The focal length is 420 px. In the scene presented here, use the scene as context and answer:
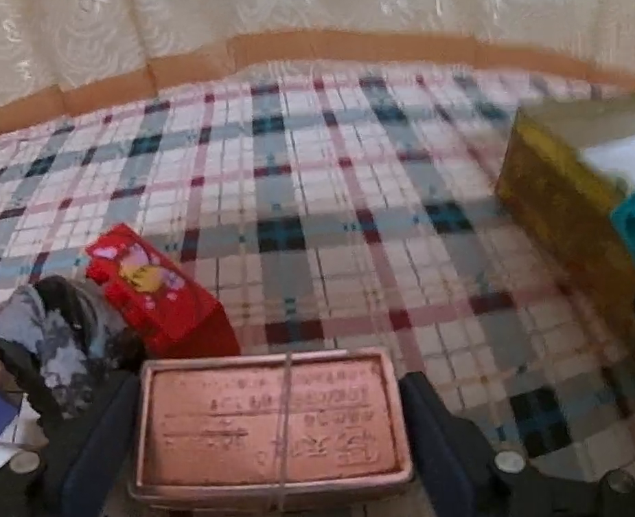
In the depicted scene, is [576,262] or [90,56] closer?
[576,262]

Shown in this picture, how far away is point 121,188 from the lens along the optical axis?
22.5 cm

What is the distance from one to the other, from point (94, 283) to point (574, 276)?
0.207 metres

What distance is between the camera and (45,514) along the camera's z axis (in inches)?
2.23

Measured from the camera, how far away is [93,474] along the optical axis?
74mm

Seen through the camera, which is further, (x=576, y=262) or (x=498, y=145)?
(x=498, y=145)

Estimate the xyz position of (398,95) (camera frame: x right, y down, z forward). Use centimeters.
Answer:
(6.5, -12.5, 30.3)

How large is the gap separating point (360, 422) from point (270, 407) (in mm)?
24

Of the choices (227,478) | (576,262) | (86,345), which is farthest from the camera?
(576,262)

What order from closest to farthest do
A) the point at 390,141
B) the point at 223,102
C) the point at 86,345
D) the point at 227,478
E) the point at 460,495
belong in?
the point at 460,495 → the point at 227,478 → the point at 86,345 → the point at 390,141 → the point at 223,102

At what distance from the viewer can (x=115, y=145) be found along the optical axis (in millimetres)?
262

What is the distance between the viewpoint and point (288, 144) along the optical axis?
251mm

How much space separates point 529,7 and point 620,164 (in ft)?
0.575

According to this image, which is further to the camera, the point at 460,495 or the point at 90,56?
the point at 90,56

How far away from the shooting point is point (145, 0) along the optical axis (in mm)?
250

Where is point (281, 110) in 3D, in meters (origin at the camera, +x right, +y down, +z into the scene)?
(-0.024, -0.105, 0.285)

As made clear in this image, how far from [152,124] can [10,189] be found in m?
0.115

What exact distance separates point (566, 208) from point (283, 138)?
0.559 feet

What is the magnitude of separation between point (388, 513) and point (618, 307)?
0.424ft

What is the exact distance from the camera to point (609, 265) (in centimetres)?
15.0

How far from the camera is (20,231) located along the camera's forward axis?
0.202 meters

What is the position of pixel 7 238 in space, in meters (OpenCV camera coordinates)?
(-0.180, -0.013, 0.197)

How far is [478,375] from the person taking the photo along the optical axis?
144 mm
